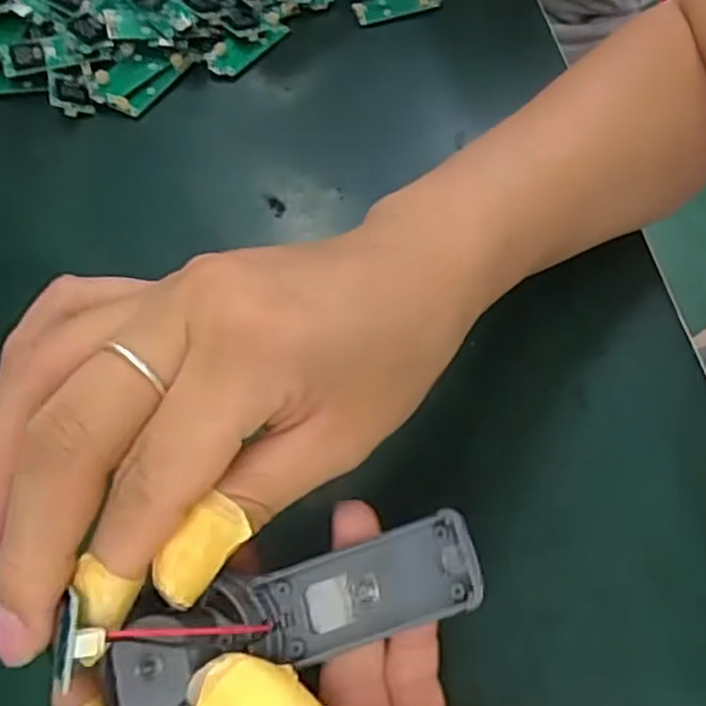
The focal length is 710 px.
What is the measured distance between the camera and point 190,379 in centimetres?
16.7

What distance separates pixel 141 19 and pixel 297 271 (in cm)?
27.1

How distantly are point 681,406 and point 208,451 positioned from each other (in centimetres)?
18.9

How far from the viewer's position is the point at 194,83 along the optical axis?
0.391 metres

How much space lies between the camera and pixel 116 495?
169 millimetres

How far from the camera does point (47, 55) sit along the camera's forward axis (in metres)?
0.388

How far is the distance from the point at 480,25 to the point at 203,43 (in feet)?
0.511

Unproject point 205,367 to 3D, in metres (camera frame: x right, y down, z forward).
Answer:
(-0.030, 0.003, 0.168)

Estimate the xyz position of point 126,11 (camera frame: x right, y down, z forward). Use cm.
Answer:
(-11.2, -17.7, 39.4)

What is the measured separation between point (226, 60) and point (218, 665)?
317 mm

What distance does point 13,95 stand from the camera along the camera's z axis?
39.3 cm

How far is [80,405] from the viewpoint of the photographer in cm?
16.3

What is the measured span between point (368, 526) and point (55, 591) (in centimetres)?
7.0

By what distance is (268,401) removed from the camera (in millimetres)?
168

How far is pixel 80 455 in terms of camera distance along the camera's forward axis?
161mm

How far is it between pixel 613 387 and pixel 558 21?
465mm

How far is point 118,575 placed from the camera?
0.552ft

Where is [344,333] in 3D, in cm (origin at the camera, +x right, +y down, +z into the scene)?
(-0.1, -0.5, 17.6)
